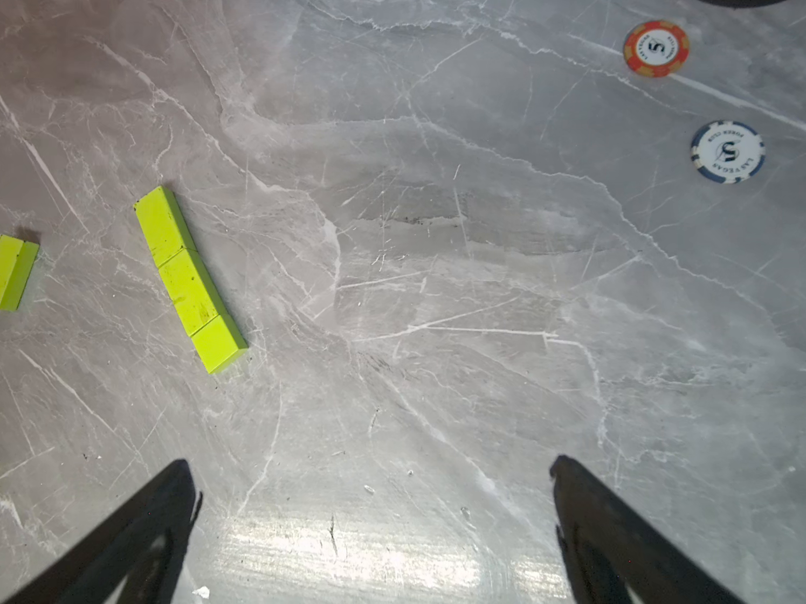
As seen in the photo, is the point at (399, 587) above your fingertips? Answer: No.
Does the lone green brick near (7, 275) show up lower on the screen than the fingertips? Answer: No.
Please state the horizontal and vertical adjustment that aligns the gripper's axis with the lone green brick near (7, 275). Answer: It's 33.2 cm left and 5.9 cm down in the gripper's frame.
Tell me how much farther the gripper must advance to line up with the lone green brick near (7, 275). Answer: That'd be 22.5 cm.
